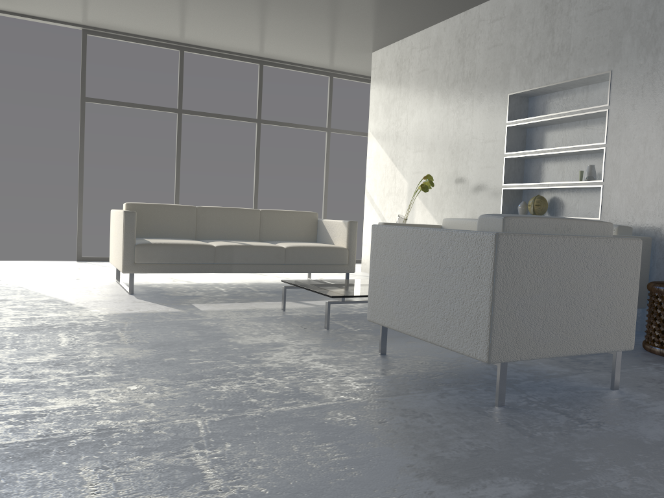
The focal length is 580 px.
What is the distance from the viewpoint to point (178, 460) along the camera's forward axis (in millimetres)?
1421

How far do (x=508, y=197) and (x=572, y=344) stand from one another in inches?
109

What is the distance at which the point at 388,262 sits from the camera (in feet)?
8.07

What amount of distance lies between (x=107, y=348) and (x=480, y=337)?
1.58 metres

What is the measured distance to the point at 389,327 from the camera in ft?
8.01

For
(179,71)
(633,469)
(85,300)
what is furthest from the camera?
(179,71)

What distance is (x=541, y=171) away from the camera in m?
4.58

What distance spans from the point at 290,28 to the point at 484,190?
2634mm

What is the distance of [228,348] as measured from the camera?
261 cm

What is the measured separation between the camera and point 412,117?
5807 millimetres

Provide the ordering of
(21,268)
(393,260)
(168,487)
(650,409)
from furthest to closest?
1. (21,268)
2. (393,260)
3. (650,409)
4. (168,487)

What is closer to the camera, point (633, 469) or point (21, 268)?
point (633, 469)

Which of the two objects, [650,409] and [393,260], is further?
[393,260]

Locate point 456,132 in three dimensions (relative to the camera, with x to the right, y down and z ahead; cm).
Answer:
(113, -105, 519)

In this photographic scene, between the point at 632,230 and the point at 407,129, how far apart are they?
2809 millimetres

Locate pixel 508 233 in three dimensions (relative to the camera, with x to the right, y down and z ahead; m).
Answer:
(0.59, -0.05, 1.91)

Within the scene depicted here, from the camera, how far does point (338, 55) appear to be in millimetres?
6712

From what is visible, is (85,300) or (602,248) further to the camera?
(85,300)

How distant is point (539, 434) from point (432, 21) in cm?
460

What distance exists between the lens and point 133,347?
8.32ft

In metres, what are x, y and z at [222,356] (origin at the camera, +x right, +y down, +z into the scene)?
(-0.47, 0.46, 2.45)

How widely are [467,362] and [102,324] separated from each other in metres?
1.86

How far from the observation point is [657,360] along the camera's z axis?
2781mm
